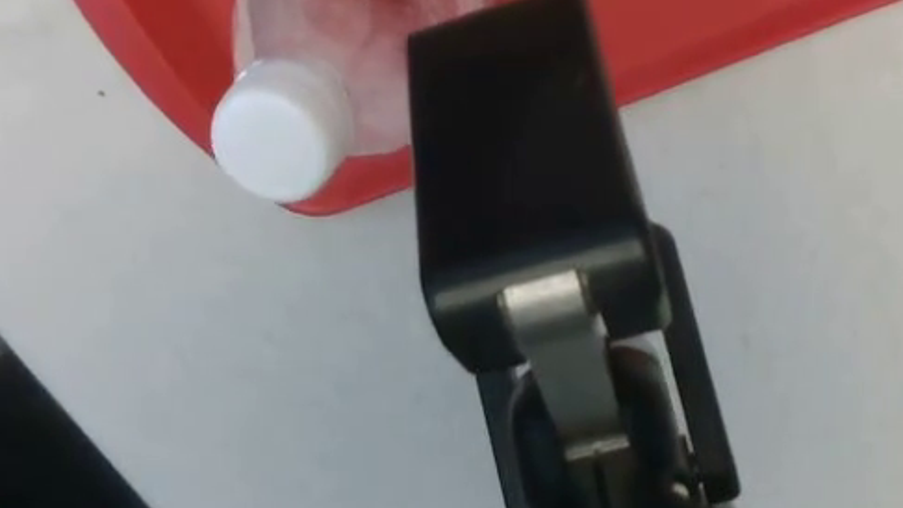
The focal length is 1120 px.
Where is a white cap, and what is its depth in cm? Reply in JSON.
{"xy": [282, 128], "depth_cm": 27.3}
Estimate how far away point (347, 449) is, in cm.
66.8
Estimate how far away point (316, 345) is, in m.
0.62
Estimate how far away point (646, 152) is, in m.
0.51
